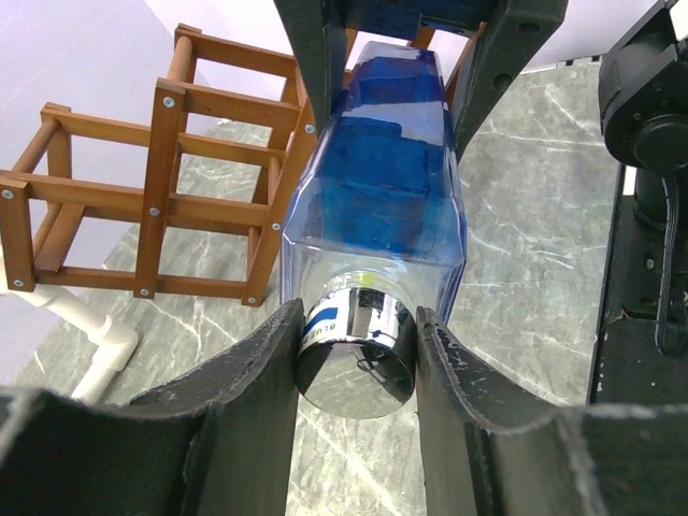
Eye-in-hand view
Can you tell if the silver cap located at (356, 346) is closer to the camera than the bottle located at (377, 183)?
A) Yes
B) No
A) Yes
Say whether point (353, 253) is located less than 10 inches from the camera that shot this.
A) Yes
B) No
A) Yes
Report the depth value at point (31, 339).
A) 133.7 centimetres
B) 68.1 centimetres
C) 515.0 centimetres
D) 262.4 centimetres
B) 68.1 centimetres
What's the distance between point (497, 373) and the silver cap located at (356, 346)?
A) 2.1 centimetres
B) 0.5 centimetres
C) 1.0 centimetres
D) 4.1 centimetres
D) 4.1 centimetres
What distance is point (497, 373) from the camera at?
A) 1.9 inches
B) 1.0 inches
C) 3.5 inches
C) 3.5 inches
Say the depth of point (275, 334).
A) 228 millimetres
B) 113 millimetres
B) 113 millimetres
